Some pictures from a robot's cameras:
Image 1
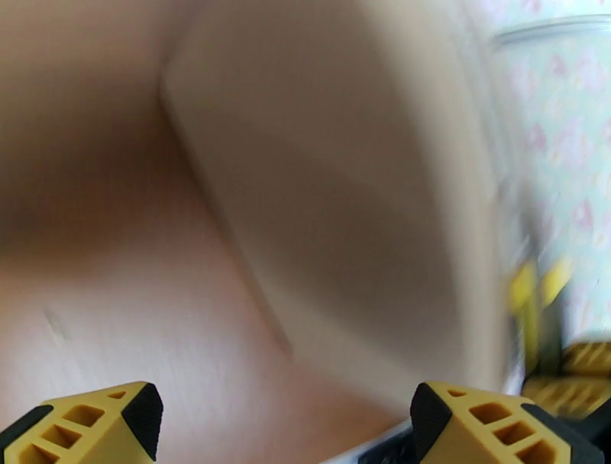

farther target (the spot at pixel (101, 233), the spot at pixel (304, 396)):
the spot at pixel (304, 396)
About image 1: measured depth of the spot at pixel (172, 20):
18 cm
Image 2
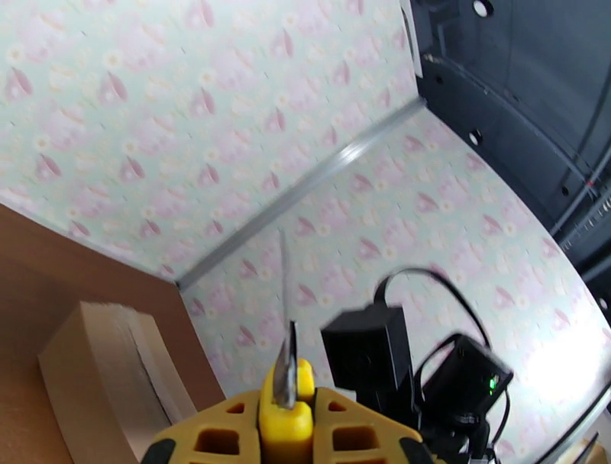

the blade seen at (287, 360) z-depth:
7 cm
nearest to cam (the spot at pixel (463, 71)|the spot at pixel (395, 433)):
the spot at pixel (395, 433)
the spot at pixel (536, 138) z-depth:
246 cm
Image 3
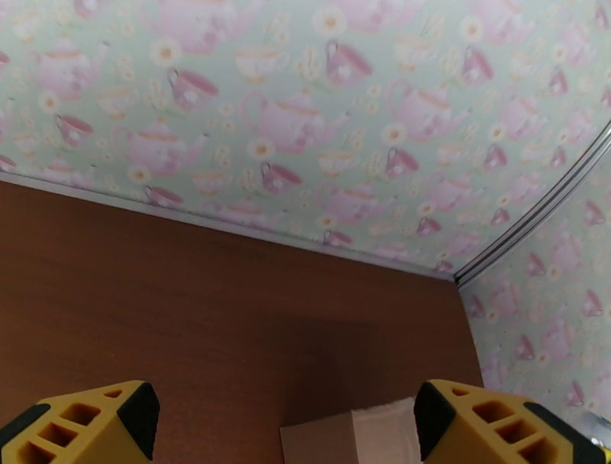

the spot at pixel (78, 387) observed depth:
27 cm
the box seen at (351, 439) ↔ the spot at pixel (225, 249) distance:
33 cm
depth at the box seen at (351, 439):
22 cm
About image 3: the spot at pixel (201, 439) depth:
30 cm
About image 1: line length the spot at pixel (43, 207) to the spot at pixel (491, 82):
81 cm
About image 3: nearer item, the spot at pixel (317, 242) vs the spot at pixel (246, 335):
the spot at pixel (246, 335)
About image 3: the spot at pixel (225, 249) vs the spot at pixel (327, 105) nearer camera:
the spot at pixel (327, 105)
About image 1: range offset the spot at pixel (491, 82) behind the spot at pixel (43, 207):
41 cm
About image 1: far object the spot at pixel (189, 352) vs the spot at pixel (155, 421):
the spot at pixel (189, 352)
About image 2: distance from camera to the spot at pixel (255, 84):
61 cm
